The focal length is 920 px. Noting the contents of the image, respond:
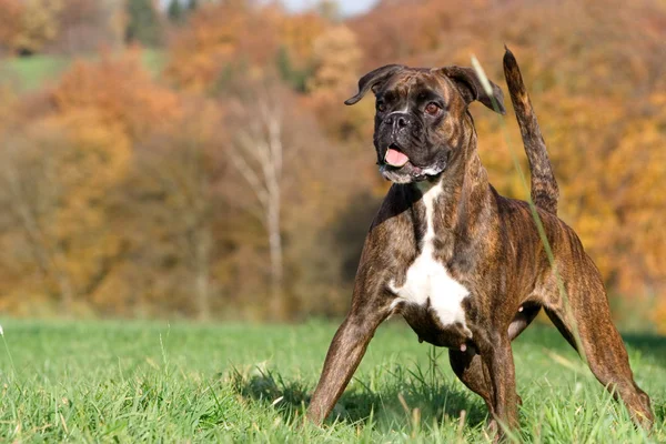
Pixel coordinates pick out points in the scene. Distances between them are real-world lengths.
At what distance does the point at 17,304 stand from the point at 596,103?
2918cm

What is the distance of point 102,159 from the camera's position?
49781mm

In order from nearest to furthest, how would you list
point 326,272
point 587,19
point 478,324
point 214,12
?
1. point 478,324
2. point 587,19
3. point 326,272
4. point 214,12

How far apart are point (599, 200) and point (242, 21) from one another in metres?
47.1

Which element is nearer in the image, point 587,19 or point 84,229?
point 587,19

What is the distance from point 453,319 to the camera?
189 inches

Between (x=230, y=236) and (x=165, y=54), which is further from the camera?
(x=165, y=54)

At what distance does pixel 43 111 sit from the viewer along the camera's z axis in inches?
2324

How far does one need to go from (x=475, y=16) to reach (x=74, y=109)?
26.3m

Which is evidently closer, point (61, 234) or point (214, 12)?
point (61, 234)

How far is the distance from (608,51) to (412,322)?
30.1 m

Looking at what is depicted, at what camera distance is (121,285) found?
4562cm

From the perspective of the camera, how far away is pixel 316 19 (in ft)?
239

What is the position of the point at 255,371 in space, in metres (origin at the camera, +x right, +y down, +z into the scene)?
(-0.57, 1.11, 6.81)

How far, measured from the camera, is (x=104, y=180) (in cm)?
4784

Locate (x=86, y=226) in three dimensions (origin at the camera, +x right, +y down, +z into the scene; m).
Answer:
(-12.50, 0.25, 46.53)

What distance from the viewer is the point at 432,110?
4988 millimetres

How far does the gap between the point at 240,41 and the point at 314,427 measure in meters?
67.4

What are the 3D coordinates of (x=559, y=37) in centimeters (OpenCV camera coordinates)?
(832, -677, 3369)

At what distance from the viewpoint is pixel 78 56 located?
71.8 meters

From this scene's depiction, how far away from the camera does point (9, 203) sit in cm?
4500

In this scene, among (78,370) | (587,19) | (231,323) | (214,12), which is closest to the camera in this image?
(78,370)

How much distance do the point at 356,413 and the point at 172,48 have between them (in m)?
67.6
